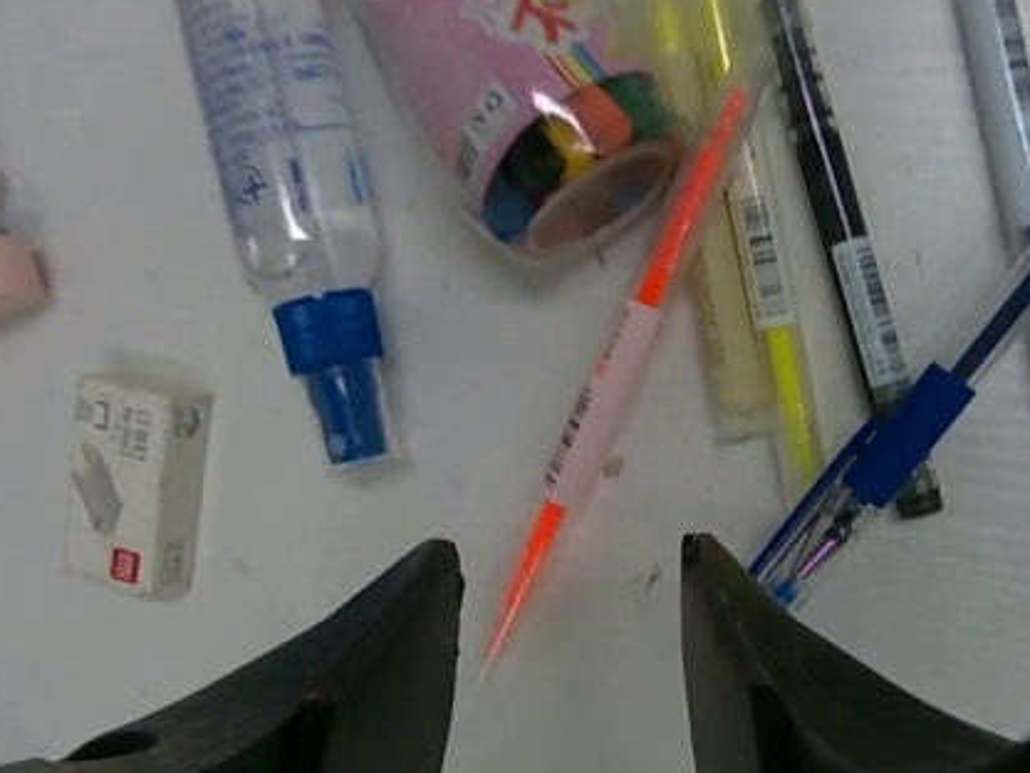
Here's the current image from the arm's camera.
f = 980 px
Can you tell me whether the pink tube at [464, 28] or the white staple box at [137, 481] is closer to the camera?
The pink tube.
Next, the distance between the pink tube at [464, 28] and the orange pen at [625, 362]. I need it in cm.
7.2 cm.
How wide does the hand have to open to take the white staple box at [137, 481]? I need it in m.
0.033 m.
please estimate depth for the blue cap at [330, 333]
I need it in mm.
216 mm.
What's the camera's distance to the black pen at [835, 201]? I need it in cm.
19.8 cm.
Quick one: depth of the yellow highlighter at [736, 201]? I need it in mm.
201 mm.
